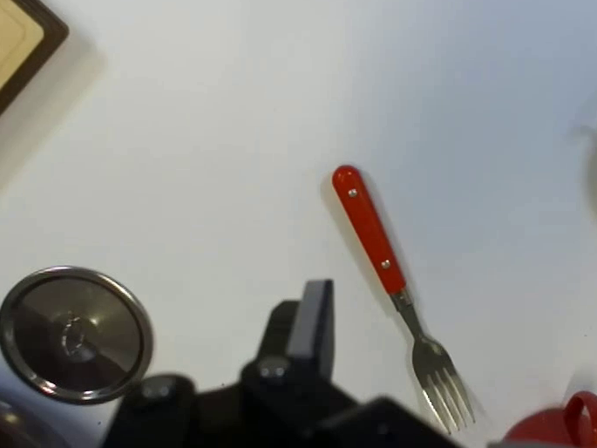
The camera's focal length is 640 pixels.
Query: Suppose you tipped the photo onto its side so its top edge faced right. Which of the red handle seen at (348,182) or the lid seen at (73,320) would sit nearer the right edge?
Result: the red handle
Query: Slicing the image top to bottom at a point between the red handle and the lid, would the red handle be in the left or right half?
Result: right
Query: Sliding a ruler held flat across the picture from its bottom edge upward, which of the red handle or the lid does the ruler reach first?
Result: the lid
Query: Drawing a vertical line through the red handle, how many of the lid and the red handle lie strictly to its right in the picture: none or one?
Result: none
